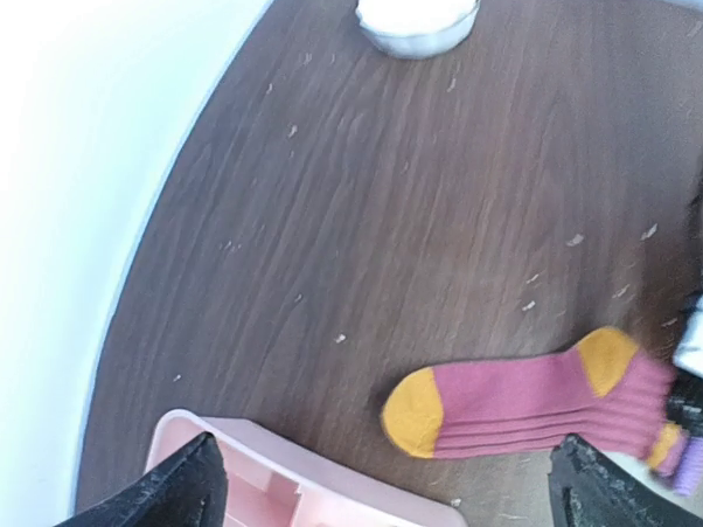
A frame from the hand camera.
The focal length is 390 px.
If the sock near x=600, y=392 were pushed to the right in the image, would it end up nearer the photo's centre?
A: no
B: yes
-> A
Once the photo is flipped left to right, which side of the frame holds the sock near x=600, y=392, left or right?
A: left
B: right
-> A
